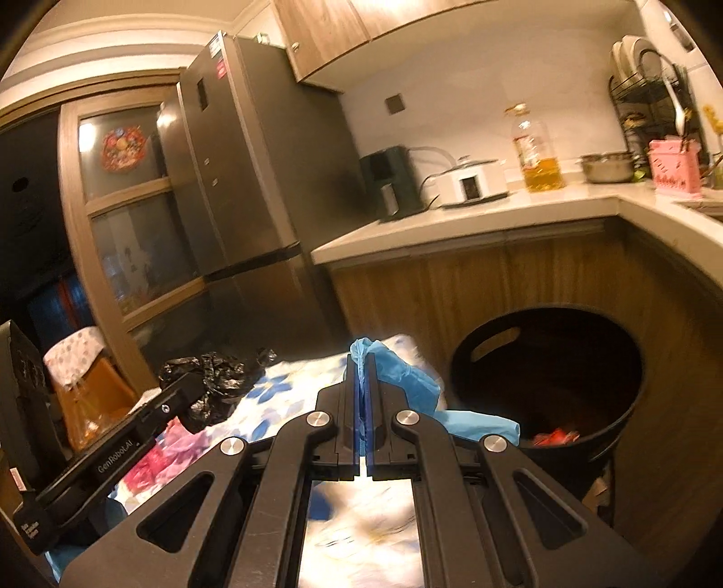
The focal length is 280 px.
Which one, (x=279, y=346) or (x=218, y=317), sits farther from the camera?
(x=218, y=317)

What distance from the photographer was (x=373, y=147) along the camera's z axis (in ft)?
4.169

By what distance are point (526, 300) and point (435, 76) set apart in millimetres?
1070

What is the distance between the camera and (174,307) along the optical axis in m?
1.208

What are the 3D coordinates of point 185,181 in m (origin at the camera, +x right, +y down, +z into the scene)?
(-0.807, -0.531, 1.036)

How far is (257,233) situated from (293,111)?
53.3cm

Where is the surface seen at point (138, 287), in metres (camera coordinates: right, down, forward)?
(-1.097, -0.043, 1.064)

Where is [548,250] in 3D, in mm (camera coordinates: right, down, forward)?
(500, -120, 610)

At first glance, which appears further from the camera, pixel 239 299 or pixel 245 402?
pixel 239 299

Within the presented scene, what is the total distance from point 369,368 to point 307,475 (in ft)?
0.185

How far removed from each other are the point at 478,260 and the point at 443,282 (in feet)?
0.432

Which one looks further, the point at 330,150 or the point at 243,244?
the point at 330,150

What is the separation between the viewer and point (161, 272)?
1186 mm

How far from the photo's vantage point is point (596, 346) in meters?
0.255

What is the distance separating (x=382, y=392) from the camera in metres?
0.098

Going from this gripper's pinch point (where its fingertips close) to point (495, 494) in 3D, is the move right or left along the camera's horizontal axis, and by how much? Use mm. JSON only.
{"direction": "right", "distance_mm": 32}

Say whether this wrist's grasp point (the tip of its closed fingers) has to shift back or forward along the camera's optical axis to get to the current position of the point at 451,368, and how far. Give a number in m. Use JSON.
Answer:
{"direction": "forward", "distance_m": 0.157}

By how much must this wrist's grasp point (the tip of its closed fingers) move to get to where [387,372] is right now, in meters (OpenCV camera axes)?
(0.013, 0.002, 0.009)

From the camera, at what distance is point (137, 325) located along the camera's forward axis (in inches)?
40.27

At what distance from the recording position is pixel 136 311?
103.2cm

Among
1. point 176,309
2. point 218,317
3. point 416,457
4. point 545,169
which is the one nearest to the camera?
point 416,457

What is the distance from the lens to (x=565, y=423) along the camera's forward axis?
0.291 metres

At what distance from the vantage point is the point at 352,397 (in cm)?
9.5

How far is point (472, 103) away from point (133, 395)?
2.070 meters

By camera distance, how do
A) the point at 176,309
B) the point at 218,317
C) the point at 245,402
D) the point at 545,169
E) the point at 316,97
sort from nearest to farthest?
the point at 245,402 < the point at 545,169 < the point at 316,97 < the point at 176,309 < the point at 218,317

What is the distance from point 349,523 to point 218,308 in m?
1.330

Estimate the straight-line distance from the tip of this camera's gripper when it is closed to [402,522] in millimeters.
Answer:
192
